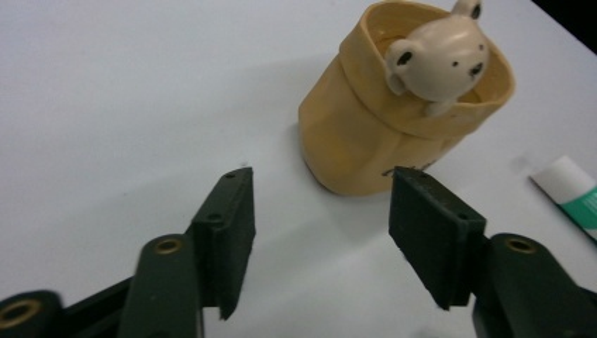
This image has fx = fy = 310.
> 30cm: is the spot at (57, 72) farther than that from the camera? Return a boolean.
False
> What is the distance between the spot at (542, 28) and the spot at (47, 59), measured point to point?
Around 50.5cm.
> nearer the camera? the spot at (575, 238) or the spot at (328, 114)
The spot at (328, 114).
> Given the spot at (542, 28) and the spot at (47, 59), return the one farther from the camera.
The spot at (542, 28).
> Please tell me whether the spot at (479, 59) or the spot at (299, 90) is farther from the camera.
The spot at (299, 90).
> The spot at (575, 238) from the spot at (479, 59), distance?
Around 19.2cm.
